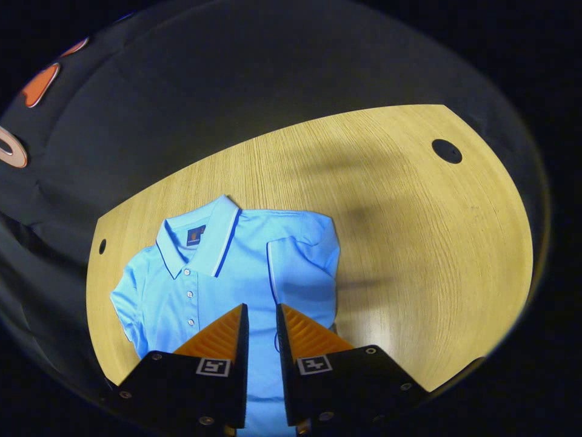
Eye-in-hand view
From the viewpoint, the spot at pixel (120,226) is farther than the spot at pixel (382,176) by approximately 124 millimeters.
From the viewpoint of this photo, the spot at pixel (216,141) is 296 millimeters away.
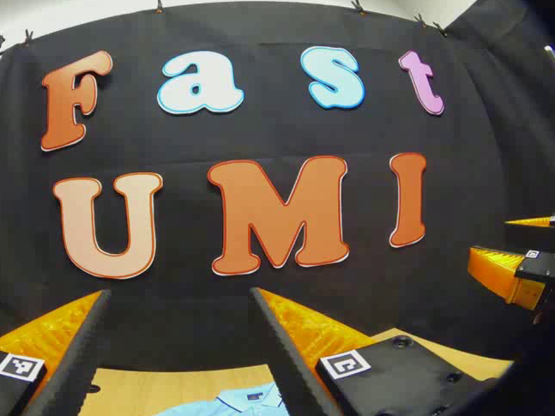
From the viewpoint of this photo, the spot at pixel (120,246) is 602 millimeters away.
